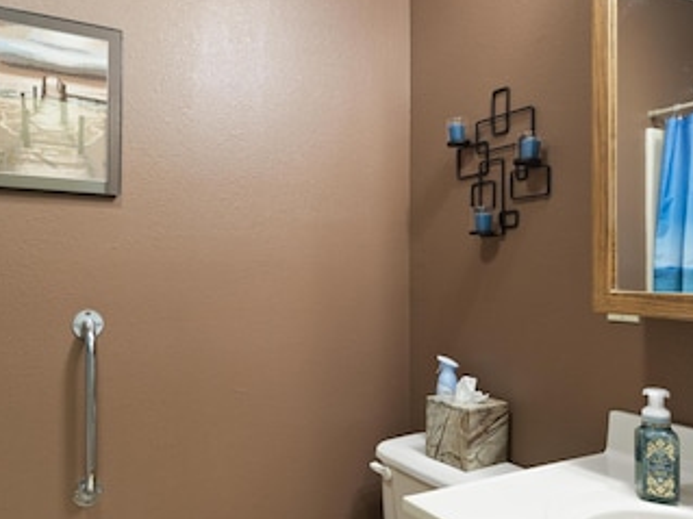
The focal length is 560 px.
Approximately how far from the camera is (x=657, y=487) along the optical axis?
976mm

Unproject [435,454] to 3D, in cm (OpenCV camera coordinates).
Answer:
(23, 51, 147)

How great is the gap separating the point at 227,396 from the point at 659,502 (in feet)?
3.43

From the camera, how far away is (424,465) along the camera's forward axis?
1.42 metres

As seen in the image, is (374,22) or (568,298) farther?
(374,22)

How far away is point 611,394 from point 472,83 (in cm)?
91

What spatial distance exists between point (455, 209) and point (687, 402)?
0.79 m

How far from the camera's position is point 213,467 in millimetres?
1542

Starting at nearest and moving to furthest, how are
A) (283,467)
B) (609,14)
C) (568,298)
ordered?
1. (609,14)
2. (568,298)
3. (283,467)

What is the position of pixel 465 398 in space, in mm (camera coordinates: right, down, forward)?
(303, 358, 1461)

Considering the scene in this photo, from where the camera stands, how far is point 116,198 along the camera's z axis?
1420mm

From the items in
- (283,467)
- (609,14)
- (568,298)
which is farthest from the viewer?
(283,467)

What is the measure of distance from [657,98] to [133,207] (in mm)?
1203

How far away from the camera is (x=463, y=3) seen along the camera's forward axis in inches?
65.5

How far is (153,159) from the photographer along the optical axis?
147 centimetres

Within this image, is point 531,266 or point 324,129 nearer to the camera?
point 531,266

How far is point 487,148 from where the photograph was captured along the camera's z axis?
1.57m

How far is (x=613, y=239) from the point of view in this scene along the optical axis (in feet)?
3.68

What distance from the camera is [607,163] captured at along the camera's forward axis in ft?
3.71

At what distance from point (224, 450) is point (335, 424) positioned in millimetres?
357

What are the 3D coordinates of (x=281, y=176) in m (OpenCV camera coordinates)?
(-0.20, -0.24, 1.65)

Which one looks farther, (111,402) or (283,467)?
(283,467)

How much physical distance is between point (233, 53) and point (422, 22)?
0.65m
